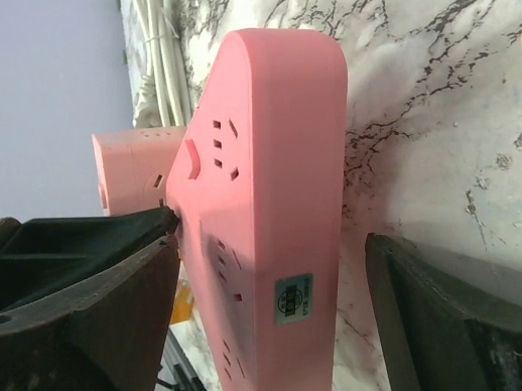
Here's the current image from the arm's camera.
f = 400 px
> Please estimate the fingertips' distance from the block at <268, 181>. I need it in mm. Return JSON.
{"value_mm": 54}
